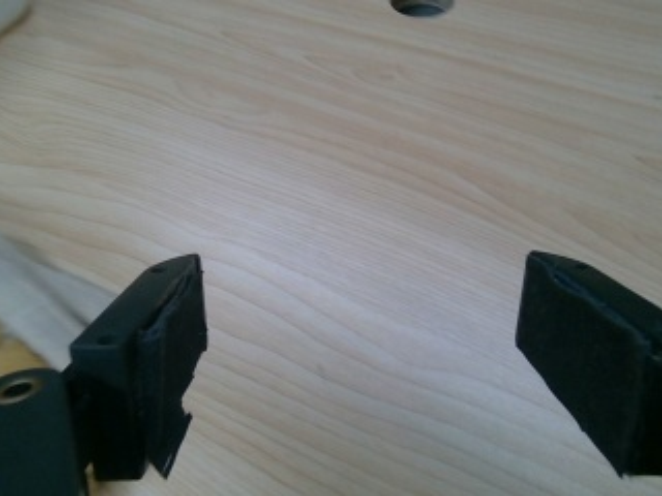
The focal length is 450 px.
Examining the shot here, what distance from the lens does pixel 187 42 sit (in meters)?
0.336

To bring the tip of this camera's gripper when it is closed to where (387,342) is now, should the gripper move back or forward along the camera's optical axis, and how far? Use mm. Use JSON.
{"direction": "forward", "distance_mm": 96}

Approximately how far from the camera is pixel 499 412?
0.191 meters

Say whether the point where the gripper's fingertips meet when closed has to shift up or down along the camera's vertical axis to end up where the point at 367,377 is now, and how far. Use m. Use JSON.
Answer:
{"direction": "down", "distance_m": 0.049}

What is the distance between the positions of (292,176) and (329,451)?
15.0cm

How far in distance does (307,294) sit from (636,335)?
16.6cm

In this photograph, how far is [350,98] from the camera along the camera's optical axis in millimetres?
297

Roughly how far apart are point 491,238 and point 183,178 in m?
0.178

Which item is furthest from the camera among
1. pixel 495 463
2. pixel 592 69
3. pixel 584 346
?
pixel 592 69

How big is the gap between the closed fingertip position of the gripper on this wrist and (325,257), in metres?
0.121

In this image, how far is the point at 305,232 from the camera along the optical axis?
24.2cm

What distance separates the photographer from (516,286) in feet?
0.729

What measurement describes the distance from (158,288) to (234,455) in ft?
0.421

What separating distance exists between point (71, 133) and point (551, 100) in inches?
12.27

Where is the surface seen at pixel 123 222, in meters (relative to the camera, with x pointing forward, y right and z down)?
(0.249, -0.117, -0.014)

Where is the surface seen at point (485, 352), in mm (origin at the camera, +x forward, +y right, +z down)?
(205, 70, 48)

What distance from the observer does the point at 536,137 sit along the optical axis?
0.897 ft

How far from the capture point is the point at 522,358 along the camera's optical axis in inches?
8.00

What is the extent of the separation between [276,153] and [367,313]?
0.382ft

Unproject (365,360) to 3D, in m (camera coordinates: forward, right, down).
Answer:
(0.204, 0.015, 0.051)

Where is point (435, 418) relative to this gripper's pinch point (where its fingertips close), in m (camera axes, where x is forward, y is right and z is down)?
(0.078, 0.038, 0.064)

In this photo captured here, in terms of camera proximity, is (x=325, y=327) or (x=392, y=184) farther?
(x=392, y=184)

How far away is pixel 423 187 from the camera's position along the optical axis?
256 millimetres

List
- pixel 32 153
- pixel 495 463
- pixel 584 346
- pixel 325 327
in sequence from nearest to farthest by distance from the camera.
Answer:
pixel 584 346
pixel 495 463
pixel 325 327
pixel 32 153

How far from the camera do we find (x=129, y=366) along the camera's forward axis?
2.59 inches

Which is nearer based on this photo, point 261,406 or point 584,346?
point 584,346

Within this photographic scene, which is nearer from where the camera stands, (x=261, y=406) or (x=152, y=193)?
(x=261, y=406)
